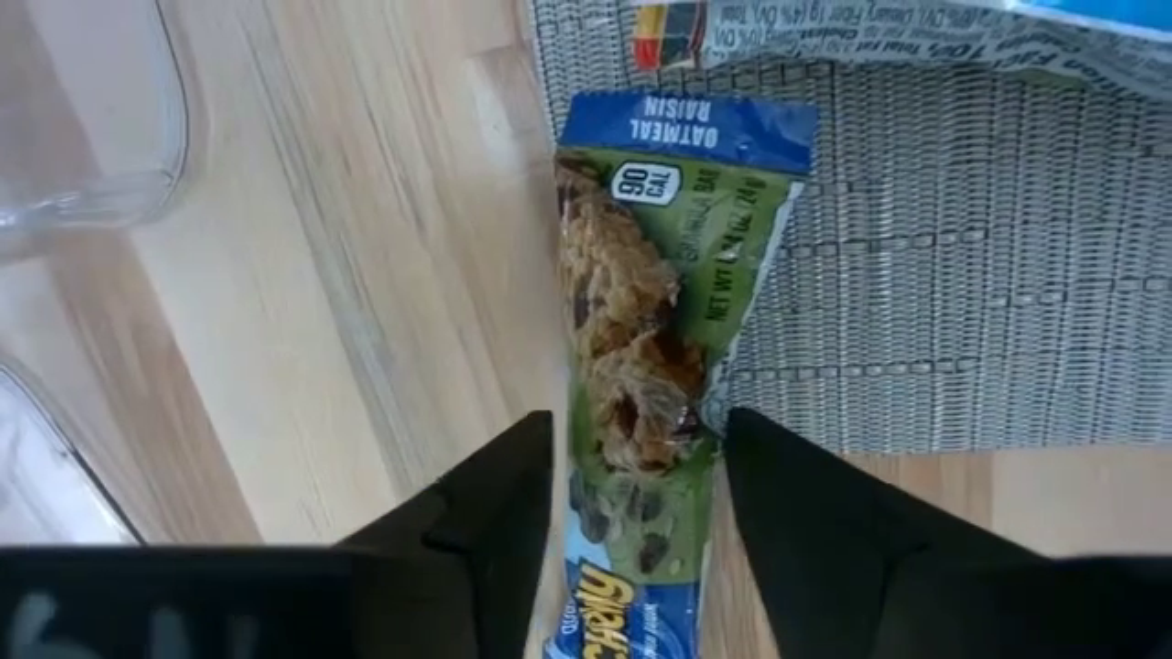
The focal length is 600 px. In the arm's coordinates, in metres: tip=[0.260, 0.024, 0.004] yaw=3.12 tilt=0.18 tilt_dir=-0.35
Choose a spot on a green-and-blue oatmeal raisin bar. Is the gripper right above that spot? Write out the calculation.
Green-and-blue oatmeal raisin bar: pixel (641, 348)
Where the gripper would land: (644, 438)
Error right in the picture ~ 0.001 m
Error up in the picture ~ 0.022 m
Picture right, in the arm's axes = (cos(yaw), sin(yaw)) = (cos(3.12), sin(3.12)) = (-1.000, 0.022)
Picture up, in the arm's axes = (-sin(yaw), cos(yaw)) = (-0.022, -1.000)
Move = error right * picture right + error up * picture up = 0.001 * (-1.000, 0.022) + 0.022 * (-0.022, -1.000) = (-0.001, -0.022) m
Target = tip + move = (0.260, 0.024) + (-0.001, -0.022) = (0.259, 0.002) m
Distance to move = sqrt((-0.001)**2 + (-0.022)**2) = 0.022 m
Lined up (within 0.02 m)? 0.022 >= 0.02, so no
